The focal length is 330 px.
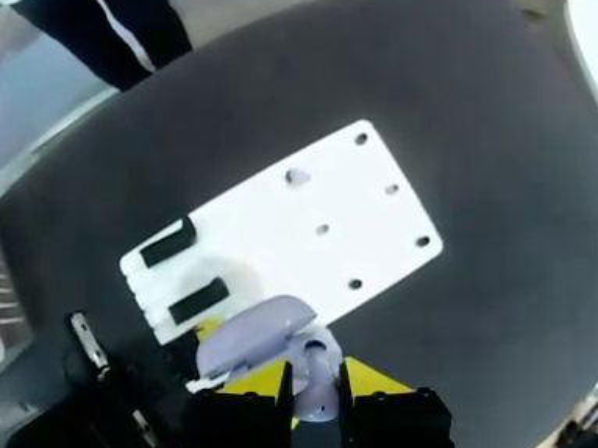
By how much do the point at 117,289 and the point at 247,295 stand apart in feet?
0.48

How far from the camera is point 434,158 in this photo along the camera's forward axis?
1.088 ft

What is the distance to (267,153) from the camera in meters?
0.33

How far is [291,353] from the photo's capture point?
110 millimetres

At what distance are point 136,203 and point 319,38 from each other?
28.1 cm

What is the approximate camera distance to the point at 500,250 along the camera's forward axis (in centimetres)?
31.7

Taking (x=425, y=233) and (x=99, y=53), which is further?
(x=99, y=53)

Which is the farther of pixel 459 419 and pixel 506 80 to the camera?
pixel 506 80

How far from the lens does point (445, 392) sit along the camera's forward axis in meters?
0.30

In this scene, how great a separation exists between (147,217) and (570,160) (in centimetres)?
53.1

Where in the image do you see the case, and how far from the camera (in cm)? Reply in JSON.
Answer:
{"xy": [258, 336], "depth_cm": 10.8}

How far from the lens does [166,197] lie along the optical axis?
1.065 ft

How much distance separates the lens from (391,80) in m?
0.35

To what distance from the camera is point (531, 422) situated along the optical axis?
285 mm

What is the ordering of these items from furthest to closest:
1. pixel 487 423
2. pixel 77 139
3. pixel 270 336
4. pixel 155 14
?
pixel 155 14 > pixel 77 139 > pixel 487 423 > pixel 270 336

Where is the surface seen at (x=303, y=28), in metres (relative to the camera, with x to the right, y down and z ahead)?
(0.001, -0.241, 0.357)

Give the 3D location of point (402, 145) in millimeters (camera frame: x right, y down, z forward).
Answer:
(108, -84, 334)

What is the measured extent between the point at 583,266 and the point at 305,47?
450 mm

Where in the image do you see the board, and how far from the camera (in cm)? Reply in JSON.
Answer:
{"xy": [319, 216], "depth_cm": 31.6}
